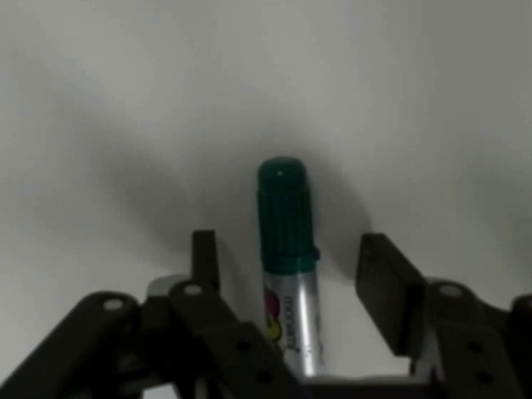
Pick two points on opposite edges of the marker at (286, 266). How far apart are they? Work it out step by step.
Real size ≈ 1.6 cm
Endpoints: (263, 268), (316, 265)
Size in the image = √((316 - 263)² + (268 - 265)²) = 53 px
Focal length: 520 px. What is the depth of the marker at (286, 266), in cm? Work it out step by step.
Distance from the camera = focal length × real size / size in the image = 520 × 1.6 / 53 = 15.7 cm
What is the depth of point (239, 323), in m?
0.10
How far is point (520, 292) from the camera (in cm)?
16.8
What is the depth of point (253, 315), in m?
0.18
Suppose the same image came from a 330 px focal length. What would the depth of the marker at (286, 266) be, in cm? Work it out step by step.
Distance from the camera = focal length × real size / size in the image = 330 × 1.6 / 53 = 10.0 cm
